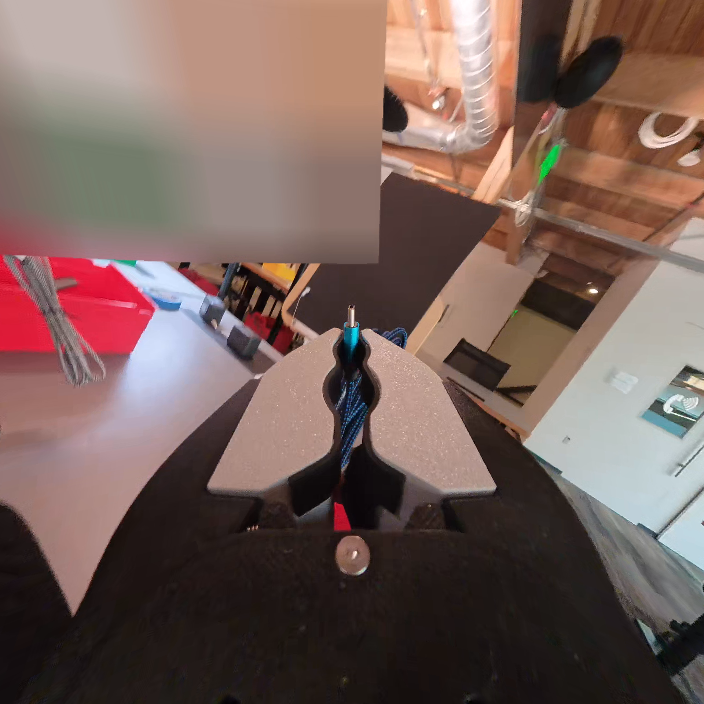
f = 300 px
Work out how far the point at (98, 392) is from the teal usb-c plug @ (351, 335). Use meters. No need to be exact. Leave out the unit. 0.5
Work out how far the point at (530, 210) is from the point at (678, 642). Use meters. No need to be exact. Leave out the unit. 4.1
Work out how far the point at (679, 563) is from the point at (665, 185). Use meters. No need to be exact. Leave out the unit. 4.1
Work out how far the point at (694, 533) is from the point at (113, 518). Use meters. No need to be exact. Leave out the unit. 5.6
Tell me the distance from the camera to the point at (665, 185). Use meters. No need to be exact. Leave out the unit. 3.1
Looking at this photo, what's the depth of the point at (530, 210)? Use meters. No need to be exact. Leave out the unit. 3.8
